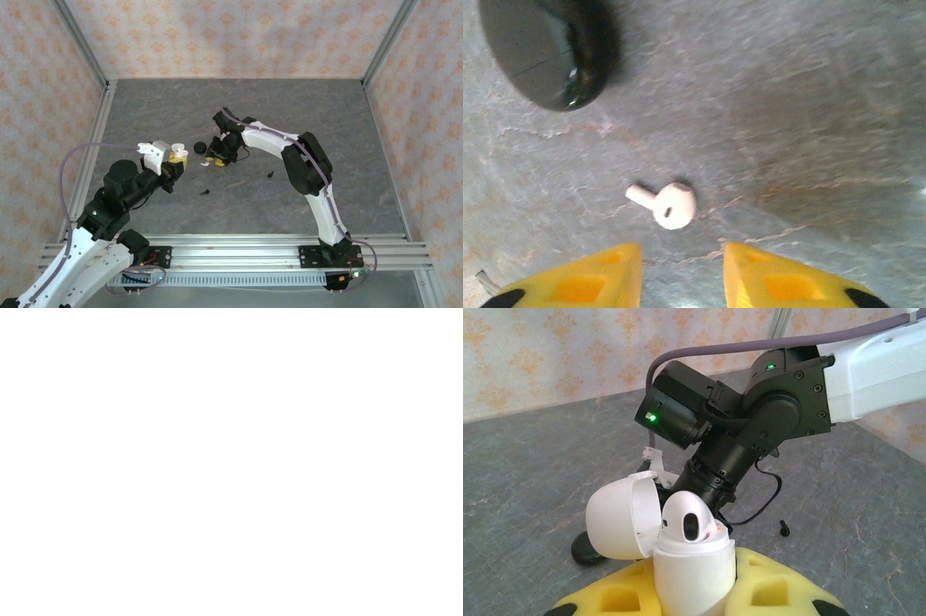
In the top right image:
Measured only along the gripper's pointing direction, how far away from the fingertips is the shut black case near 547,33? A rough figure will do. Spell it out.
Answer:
two centimetres
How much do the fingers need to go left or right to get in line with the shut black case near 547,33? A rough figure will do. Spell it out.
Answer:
four centimetres to the left
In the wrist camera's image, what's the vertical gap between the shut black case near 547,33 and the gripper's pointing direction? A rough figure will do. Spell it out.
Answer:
six centimetres up
